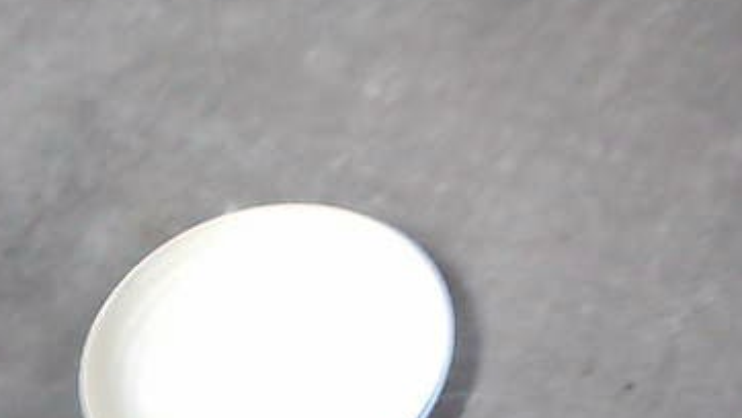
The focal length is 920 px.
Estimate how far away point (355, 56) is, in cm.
68.5
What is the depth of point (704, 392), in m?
0.485
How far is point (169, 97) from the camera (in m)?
0.693
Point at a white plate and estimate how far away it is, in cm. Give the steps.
Location: (267, 359)
Endpoints: (83, 358), (449, 358)
Size in the image = 449 - 83 = 366 px
Physical size ≈ 21.7 cm
Depth = focal length * physical size / size in the image = 920 * 21.7 / 366 = 54.5 cm
